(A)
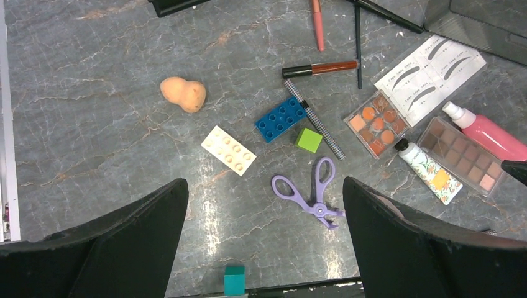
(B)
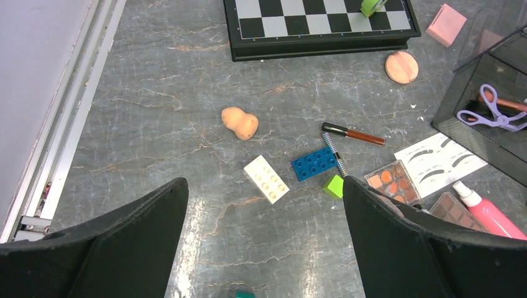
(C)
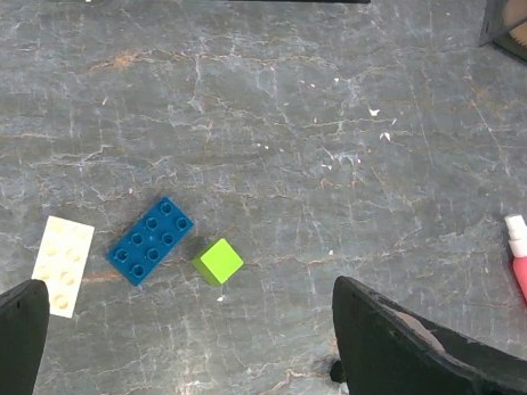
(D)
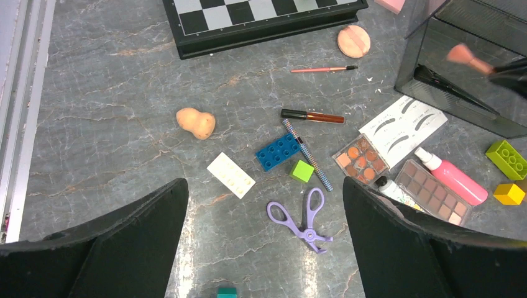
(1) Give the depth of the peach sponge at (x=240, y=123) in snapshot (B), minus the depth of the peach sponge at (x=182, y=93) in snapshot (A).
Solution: 5.6cm
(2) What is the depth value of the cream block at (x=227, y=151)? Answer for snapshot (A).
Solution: 33.4cm
